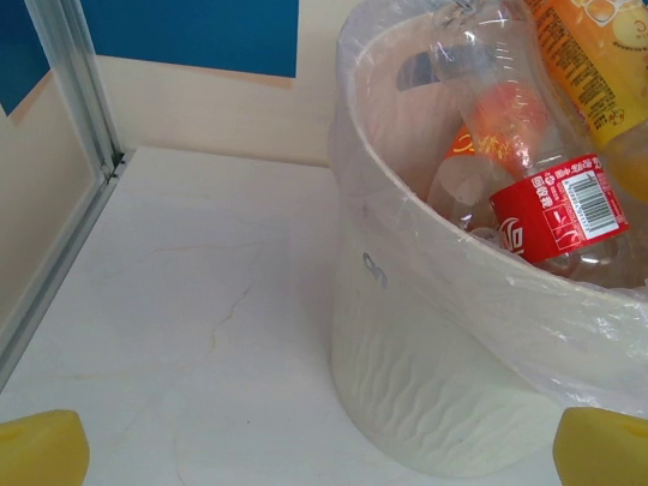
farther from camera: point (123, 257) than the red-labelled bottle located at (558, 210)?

yes

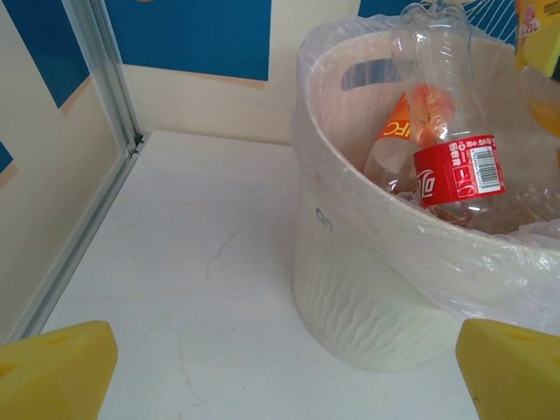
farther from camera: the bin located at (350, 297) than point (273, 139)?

no

